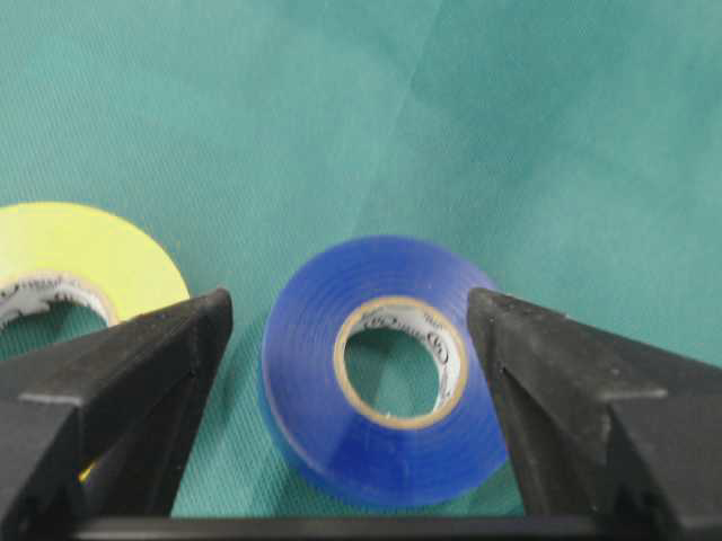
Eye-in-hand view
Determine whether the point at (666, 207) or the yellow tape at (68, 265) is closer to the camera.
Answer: the yellow tape at (68, 265)
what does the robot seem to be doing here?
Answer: it looks like the gripper is lining up to pick up a roll of blue tape.
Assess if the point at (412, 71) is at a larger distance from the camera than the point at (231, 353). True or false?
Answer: true
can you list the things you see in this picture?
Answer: blue tape roll, yellow tape roll, teal fabric, dark gripper fingers
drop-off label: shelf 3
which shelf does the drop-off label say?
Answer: shelf 3
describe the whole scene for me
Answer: a roll of blue tape lies on teal fabric between two dark gripper fingers. a roll of yellow tape sits at the left edge, partly out of frame and partly hidden by the left finger. the fabric has some soft creases in it.
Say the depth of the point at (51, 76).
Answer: 9.1 inches
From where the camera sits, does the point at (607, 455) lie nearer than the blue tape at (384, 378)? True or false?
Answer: true
